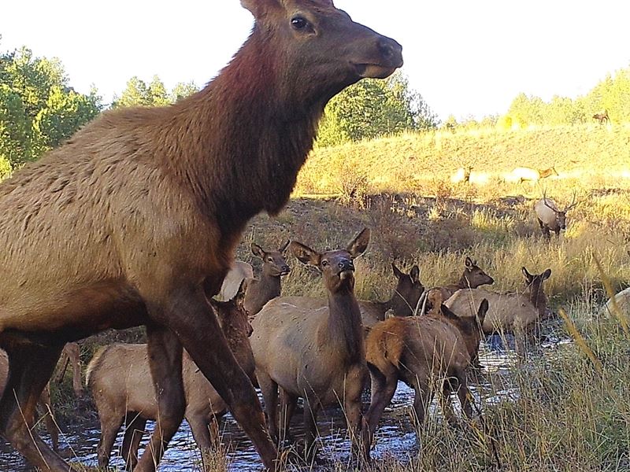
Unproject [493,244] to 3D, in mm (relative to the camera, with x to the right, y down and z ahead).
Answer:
(3974, 184, 19062)

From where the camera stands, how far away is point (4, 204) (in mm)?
4398

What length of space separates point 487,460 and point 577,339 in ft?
6.51

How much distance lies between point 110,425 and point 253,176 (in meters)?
4.20

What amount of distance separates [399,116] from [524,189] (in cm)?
3388

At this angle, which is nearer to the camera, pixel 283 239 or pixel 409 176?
pixel 283 239

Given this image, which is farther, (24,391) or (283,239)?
(283,239)

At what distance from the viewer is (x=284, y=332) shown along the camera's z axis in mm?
8211

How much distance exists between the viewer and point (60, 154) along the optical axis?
14.6ft

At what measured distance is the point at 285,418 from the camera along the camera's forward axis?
789 cm

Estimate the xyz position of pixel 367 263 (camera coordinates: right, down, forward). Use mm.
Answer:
(935, 485, 15273)

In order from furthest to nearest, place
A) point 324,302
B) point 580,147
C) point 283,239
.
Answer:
point 580,147
point 283,239
point 324,302

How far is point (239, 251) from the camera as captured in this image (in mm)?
15828

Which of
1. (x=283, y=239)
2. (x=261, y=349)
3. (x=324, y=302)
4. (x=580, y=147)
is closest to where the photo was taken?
(x=261, y=349)

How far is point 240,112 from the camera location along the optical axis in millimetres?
4082

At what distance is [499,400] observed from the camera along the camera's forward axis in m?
5.77

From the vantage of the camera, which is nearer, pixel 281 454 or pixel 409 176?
pixel 281 454

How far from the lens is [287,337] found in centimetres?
809

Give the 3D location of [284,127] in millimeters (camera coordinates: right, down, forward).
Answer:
(-144, -514, 4059)

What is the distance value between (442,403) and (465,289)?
21.8 ft

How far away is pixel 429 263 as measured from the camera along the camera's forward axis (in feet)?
51.3

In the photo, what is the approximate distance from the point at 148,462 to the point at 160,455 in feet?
0.23

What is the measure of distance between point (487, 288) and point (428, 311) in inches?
178
